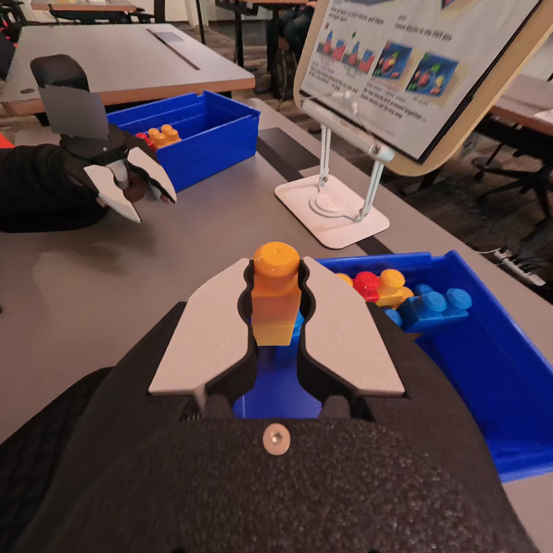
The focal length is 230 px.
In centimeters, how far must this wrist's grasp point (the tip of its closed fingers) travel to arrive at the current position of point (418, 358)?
9.1

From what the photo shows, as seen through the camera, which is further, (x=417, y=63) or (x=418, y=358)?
(x=417, y=63)

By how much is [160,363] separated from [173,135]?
0.65 m

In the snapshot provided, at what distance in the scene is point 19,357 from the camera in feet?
0.95

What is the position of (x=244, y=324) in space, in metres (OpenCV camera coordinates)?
(-0.011, 0.017, 0.083)

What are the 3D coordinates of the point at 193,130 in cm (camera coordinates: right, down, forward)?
(-23.6, -41.2, 65.5)

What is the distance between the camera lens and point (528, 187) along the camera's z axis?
171.5 centimetres

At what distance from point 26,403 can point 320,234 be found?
18.41 inches

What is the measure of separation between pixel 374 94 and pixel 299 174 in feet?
0.90

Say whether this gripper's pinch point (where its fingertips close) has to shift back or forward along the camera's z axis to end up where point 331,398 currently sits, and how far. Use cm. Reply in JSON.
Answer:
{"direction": "back", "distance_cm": 8.4}

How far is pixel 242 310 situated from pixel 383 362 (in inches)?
2.11

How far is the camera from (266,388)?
28.1cm

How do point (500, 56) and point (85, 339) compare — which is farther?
point (85, 339)

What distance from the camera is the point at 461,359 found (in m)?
0.28

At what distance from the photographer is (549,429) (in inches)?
8.17

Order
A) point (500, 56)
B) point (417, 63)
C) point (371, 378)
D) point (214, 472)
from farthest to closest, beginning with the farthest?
point (417, 63), point (500, 56), point (371, 378), point (214, 472)

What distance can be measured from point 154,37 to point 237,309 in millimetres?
1792

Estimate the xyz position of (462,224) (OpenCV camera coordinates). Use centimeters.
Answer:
(129.2, -36.3, 161.0)

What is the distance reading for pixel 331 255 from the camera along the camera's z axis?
42.1 cm

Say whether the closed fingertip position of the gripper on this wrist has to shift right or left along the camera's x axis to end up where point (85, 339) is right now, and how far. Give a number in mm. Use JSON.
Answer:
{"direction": "left", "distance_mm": 252}

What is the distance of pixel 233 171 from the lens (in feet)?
1.89

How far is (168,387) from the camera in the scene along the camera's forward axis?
6.3cm

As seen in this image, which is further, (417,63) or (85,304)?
(85,304)

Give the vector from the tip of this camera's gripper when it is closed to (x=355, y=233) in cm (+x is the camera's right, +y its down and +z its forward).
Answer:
(15.5, -7.6, 30.9)

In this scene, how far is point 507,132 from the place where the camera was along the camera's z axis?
1181 millimetres

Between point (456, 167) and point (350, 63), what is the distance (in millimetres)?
2414

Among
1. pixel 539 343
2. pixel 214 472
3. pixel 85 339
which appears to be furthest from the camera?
pixel 539 343
